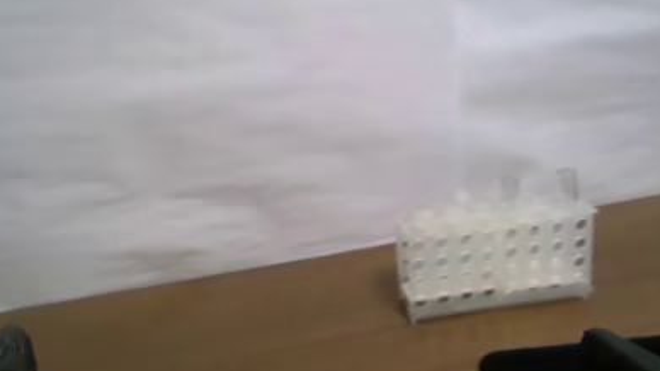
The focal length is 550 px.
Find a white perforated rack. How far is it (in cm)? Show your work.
Location: (490, 254)
Edge pixels: (399, 258), (593, 230)
Size in the image = √((593 - 399)² + (258 - 230)²) = 196 px
True size ≈ 18.4 cm
Depth = focal length · true size / size in the image = 550 · 18.4 / 196 = 51.6 cm
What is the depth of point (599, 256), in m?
0.605
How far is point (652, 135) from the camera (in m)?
0.714
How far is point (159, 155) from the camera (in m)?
0.614
